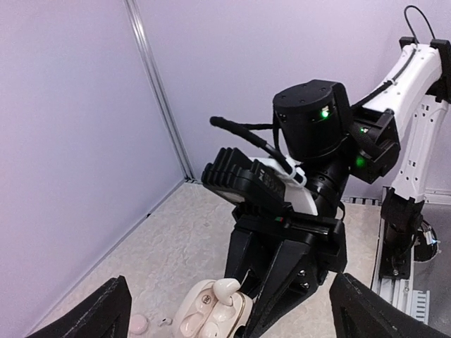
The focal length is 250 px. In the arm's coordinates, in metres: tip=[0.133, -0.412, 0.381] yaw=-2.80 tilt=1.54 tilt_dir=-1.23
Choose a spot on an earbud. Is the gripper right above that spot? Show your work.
Earbud: at (224, 288)
Where the gripper would land: below the image
Offset right in the image ≈ -0.013 m
Offset up in the image ≈ 0.036 m
Image right, in the arm's axes = (cos(yaw), sin(yaw)) = (cos(-2.80), sin(-2.80)) = (-0.942, -0.335)
Image up, in the arm's axes = (-sin(yaw), cos(yaw)) = (0.335, -0.942)
Move = offset right × image right + offset up × image up = -0.013 × (-0.942, -0.335) + 0.036 × (0.335, -0.942) = (0.024, -0.030) m
New position = tip + move = (0.133, -0.412) + (0.024, -0.030) = (0.157, -0.442) m
Length of the move = √(0.024² + (-0.030)²) = 0.038 m
Lined up (within 0.02 m)? 0.038 ≥ 0.02, so no
